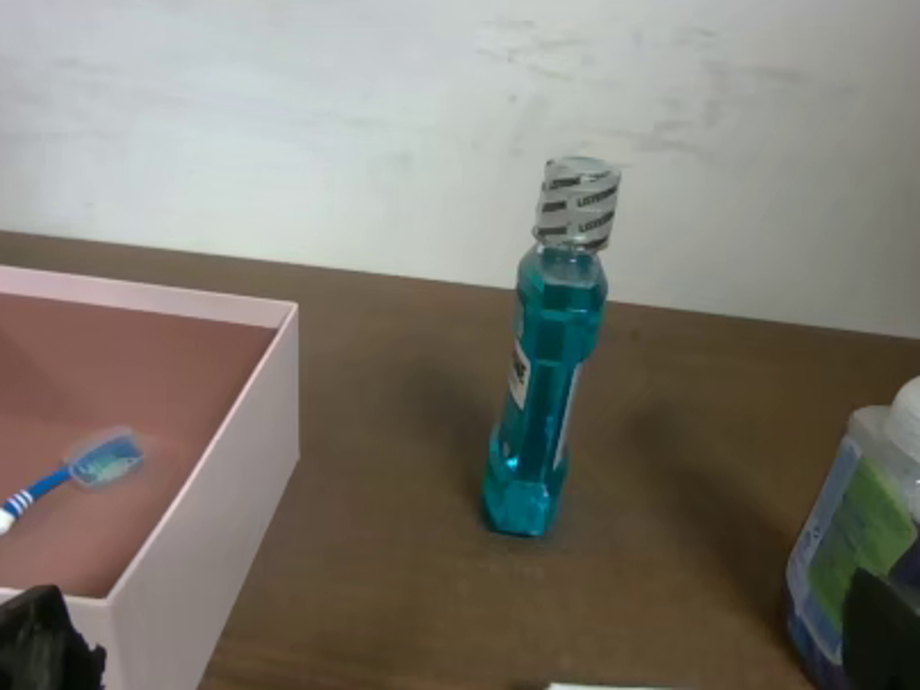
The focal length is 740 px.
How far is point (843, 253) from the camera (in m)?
0.585
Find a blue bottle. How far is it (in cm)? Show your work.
Location: (559, 276)
Edge pixels: (516, 341), (588, 352)
Size in pixels = sqrt((588 - 516)^2 + (352 - 341)^2) = 73 px
Actual size: about 3.1 cm
Depth = focal length * actual size / size in pixels = 740 * 3.1 / 73 = 31.4 cm
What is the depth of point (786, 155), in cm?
55.5
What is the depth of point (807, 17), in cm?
51.1
